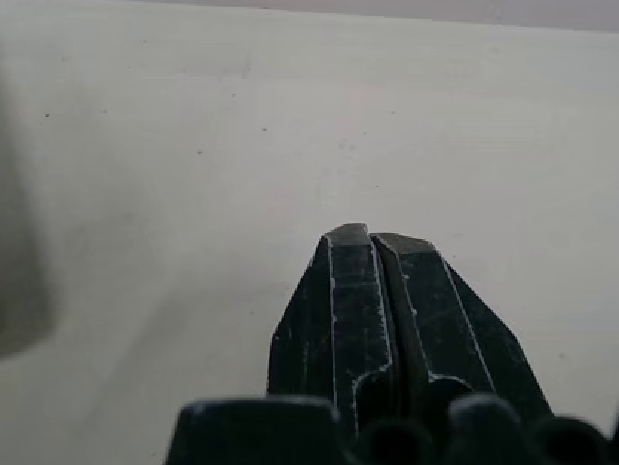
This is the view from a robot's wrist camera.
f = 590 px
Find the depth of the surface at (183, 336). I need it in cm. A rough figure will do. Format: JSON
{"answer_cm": 13}

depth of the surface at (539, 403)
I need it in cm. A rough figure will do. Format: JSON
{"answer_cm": 6}

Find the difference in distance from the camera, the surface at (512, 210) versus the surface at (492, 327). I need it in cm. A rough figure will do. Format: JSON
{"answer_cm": 7}

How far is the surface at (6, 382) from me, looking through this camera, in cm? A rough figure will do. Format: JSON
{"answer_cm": 12}

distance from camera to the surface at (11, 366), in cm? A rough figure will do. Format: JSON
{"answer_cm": 12}

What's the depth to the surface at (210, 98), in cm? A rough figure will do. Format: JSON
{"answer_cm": 18}

